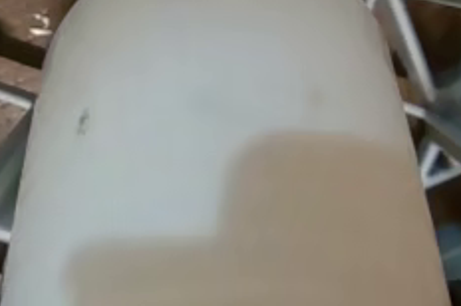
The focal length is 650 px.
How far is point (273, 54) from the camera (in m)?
0.090
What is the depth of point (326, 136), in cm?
8.4
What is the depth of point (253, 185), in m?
0.076
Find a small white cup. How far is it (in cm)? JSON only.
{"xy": [227, 211], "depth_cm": 7.4}
